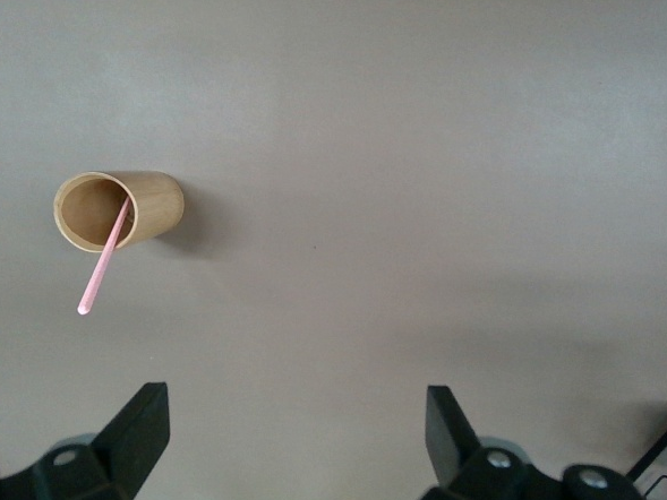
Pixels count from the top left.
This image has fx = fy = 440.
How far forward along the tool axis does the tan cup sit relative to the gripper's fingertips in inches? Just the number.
13

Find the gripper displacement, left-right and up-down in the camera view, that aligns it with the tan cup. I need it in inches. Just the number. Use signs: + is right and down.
[-10, -2]

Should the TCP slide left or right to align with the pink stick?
left

